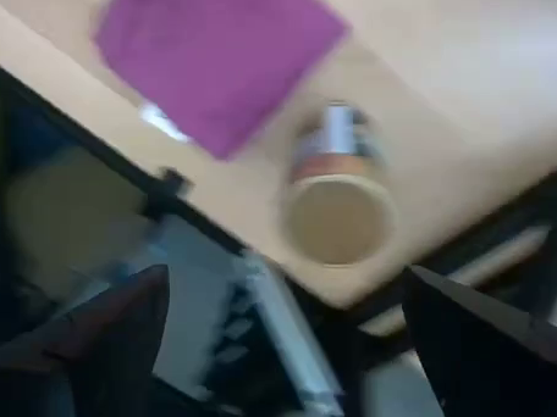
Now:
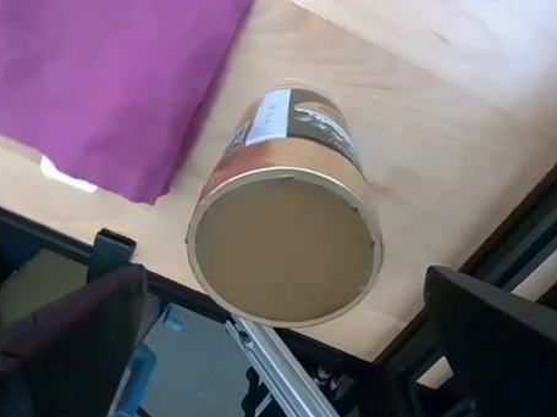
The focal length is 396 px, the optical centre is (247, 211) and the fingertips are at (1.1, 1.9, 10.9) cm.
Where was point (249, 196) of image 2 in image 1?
[329, 187]
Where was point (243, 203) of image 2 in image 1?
[325, 190]
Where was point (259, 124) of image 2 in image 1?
[332, 138]
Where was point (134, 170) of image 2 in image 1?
[225, 137]
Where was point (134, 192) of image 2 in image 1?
[220, 152]
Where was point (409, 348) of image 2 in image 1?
[371, 305]
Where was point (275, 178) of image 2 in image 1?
[346, 181]
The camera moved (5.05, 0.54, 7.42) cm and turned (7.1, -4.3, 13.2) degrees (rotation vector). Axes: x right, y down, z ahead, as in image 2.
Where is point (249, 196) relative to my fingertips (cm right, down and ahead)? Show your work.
Match in image 1: (329, 187)
Lens distortion: small
Without the rotation = (329, 187) rotated by (-7.1, 4.3, -13.2) degrees = (358, 214)
Disparity in x = 358 − 249 = 109 px
Pixels from centre = 358 − 247 = 111 px
Depth = (focal length × move right − pixels from centre × move ahead) / disparity = (396 × 5.05 − 111 × 7.42) / 109 = (1999.8 − 823.62) / 109 = 1176.18 / 109 = 10.8 cm
Right of the camera = (x − centre x) × depth / focal length = (249 − 247) × 10.8 / 396 = 0.1 cm
Down from the camera = (y − centre y) × depth / focal length = (196 − 211) × 10.8 / 396 = -0.4 cm
From the fingertips = (right, down, depth) − fingertips = (0.1, -0.4, 10.8) − (1.1, 1.9, 10.9) = (-1.0, -2.3, -0.1) cm
Between the fingers? no
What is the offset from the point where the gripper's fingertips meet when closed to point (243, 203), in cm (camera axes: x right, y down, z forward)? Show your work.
Match in image 1: (325, 190)
Lens distortion: small
Without the rotation = (325, 190) rotated by (-7.1, 4.3, -13.2) degrees = (355, 218)
Disparity in x = 355 − 243 = 112 px
Pixels from centre = 355 − 247 = 108 px
Depth = (focal length × move right − pixels from centre × move ahead) / disparity = (396 × 5.05 − 108 × 7.42) / 112 = (1999.8 − 801.36) / 112 = 1198.44 / 112 = 10.7 cm
Right of the camera = (x − centre x) × depth / focal length = (243 − 247) × 10.7 / 396 = -0.1 cm
Down from the camera = (y − centre y) × depth / focal length = (203 − 211) × 10.7 / 396 = -0.2 cm
From the fingertips = (right, down, depth) − fingertips = (-0.1, -0.2, 10.7) − (1.1, 1.9, 10.9) = (-1.2, -2.1, -0.2) cm
Between the fingers? no
